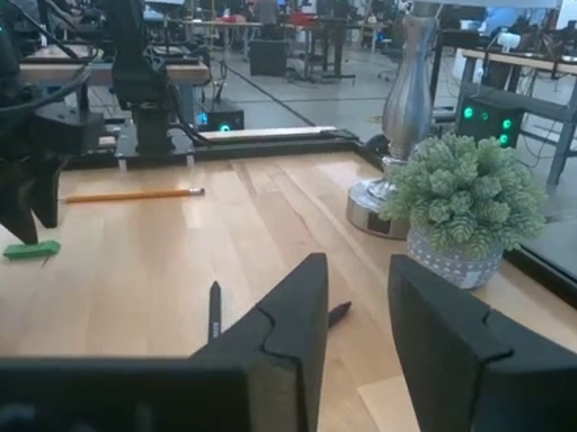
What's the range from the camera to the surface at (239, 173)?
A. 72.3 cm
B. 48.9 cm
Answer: A
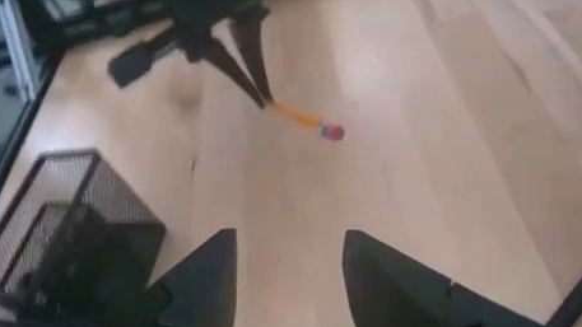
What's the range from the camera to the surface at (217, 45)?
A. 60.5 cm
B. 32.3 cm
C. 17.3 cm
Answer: B
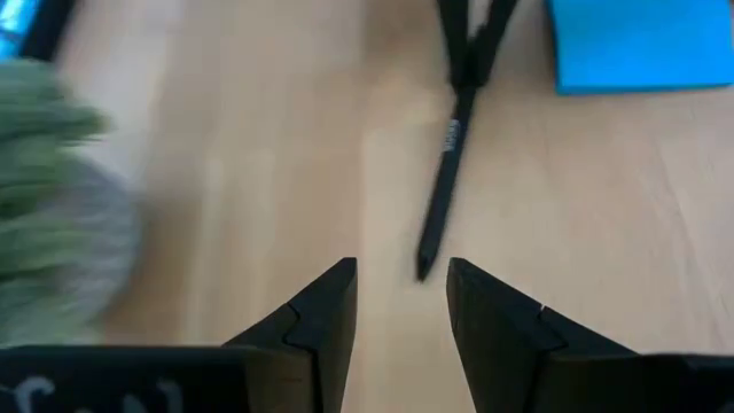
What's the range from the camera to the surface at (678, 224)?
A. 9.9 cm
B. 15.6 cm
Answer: B
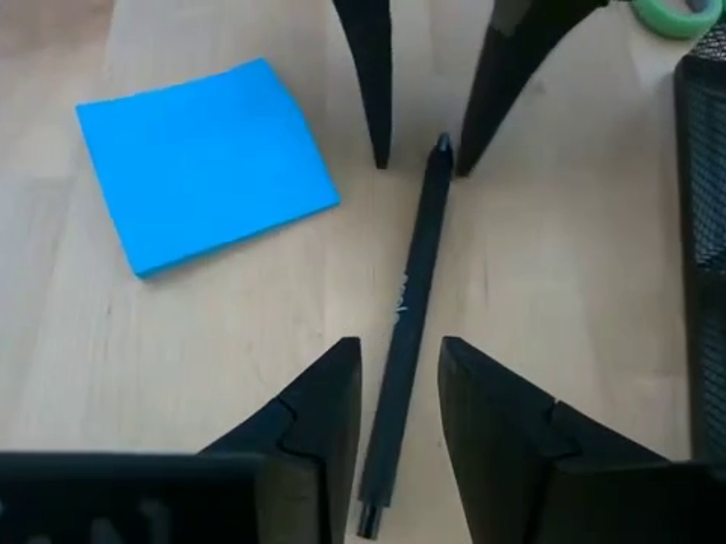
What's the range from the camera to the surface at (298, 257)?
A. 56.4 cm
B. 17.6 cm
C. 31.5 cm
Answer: B
